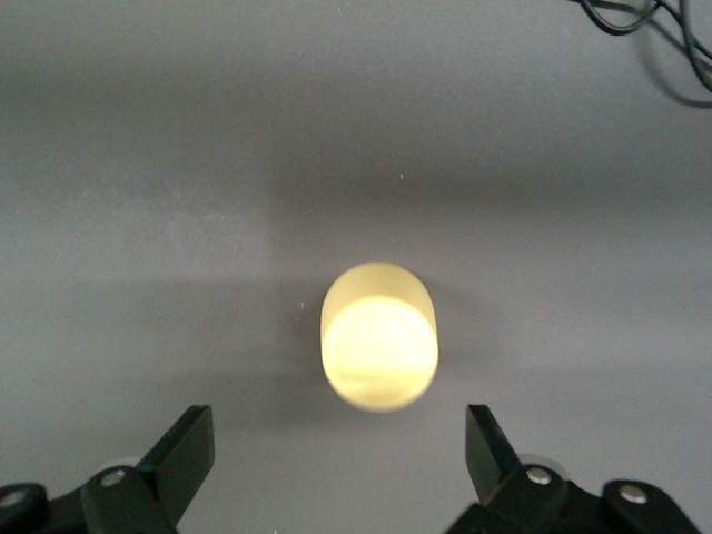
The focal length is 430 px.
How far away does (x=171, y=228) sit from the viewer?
0.948 ft

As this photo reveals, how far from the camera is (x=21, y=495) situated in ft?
0.318

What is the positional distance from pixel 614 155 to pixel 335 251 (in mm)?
195

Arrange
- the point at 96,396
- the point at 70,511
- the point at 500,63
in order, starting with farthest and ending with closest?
the point at 96,396 → the point at 500,63 → the point at 70,511

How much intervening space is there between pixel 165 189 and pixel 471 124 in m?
0.207

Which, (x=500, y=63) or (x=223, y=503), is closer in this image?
(x=500, y=63)

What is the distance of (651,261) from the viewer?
11.30 inches

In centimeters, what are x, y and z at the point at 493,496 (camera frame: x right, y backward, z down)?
(3.1, -9.7, 5.2)

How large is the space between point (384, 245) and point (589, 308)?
0.146 meters

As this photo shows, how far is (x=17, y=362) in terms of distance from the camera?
0.299 m

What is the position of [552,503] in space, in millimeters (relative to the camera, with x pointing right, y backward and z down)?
(43, -95, 52)

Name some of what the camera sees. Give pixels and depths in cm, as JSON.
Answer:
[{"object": "yellow cup", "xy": [378, 337], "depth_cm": 20.4}]

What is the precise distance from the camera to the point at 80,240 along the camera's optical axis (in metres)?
0.291

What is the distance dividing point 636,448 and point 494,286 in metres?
0.154

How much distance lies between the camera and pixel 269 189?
0.938 ft

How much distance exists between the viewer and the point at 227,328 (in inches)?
11.60

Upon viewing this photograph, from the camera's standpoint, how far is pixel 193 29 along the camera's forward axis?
27.8 cm

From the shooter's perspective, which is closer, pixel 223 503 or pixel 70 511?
pixel 70 511
